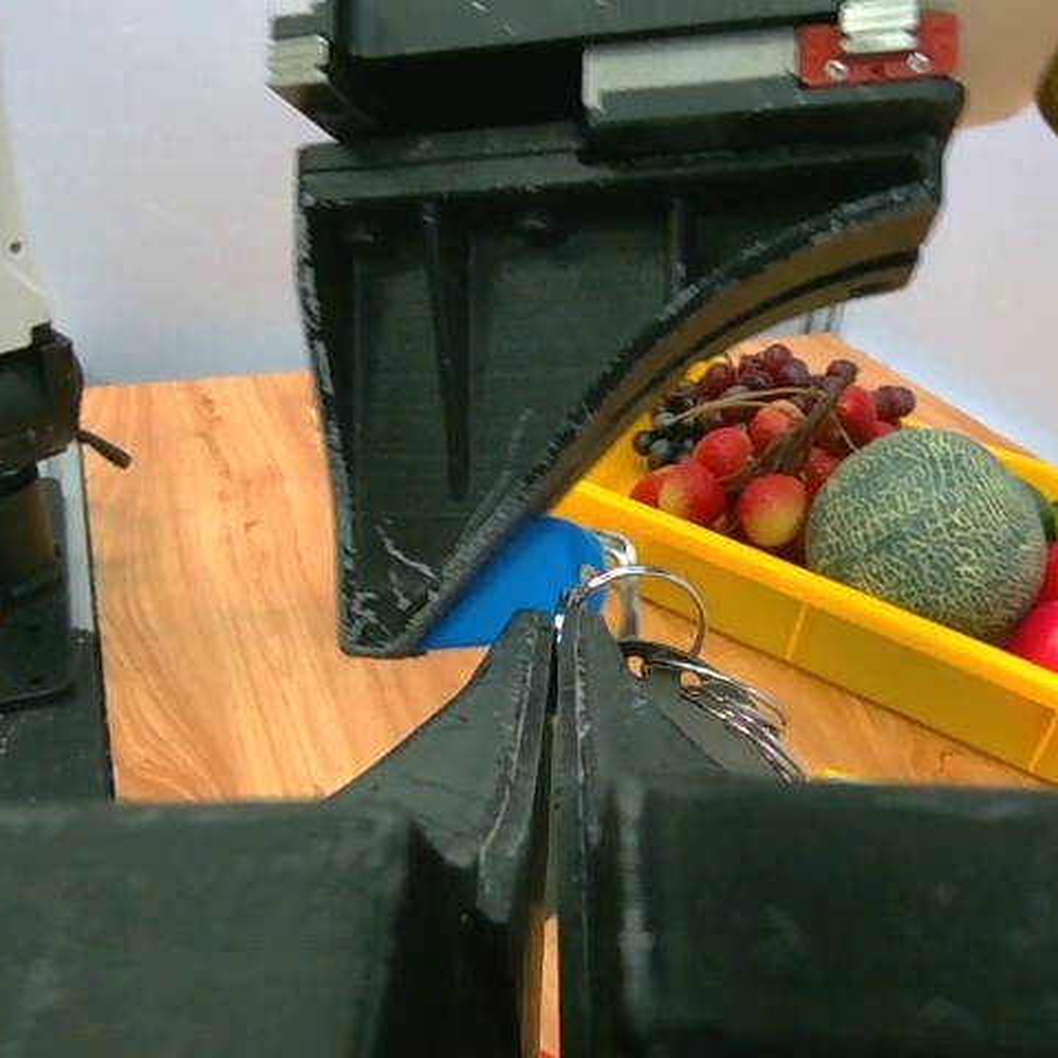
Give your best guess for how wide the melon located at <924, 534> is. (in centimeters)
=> 11.0
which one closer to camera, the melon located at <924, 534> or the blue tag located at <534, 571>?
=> blue tag
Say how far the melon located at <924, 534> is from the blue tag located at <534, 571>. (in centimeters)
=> 33.7
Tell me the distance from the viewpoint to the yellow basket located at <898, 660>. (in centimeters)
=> 46.4
